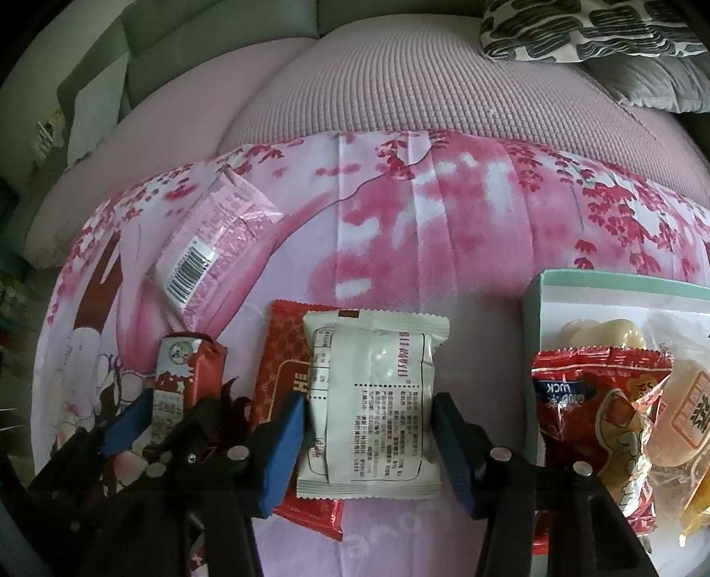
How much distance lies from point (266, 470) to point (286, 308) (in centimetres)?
10.1

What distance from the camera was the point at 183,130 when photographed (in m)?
0.367

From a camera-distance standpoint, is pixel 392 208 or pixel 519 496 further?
pixel 392 208

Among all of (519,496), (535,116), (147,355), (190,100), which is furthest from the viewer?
(190,100)

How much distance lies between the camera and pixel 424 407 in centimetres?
10.8

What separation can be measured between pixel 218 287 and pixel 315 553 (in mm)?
163

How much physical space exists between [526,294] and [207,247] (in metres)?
0.176

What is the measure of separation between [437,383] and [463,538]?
81 mm

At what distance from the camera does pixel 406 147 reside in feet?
0.647

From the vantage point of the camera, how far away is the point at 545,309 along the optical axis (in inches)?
4.93

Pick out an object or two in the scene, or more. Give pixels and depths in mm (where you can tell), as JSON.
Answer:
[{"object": "red bag", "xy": [596, 404], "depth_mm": 67}, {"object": "flat red packet", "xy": [279, 361], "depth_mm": 141}, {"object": "black-and-white patterned cushion", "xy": [592, 25]}, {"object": "mint-rimmed box", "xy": [544, 290]}, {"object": "white snack packet", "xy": [374, 394], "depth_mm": 109}, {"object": "pink sofa seat", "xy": [407, 92], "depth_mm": 237}]

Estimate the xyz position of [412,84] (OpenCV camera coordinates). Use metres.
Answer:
(0.055, -0.212, 0.241)

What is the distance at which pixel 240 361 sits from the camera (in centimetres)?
15.4

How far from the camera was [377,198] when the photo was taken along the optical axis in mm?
178

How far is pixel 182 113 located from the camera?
0.403 meters

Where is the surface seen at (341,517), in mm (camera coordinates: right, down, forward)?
(-8, 107, 105)

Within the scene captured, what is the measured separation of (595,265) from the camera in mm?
130

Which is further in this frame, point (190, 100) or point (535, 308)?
point (190, 100)
